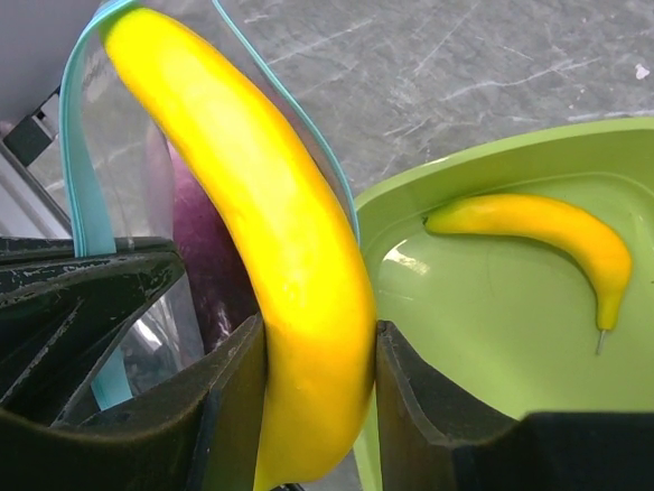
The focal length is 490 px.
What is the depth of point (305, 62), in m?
0.421
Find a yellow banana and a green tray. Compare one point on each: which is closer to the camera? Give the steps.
Yellow banana: pixel (227, 129), depth ~ 13.1 cm
Green tray: pixel (487, 299), depth ~ 38.7 cm
Compare the depths: 13.1 < 38.7
Closer to the camera: yellow banana
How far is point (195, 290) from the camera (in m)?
0.213
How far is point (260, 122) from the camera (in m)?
0.132
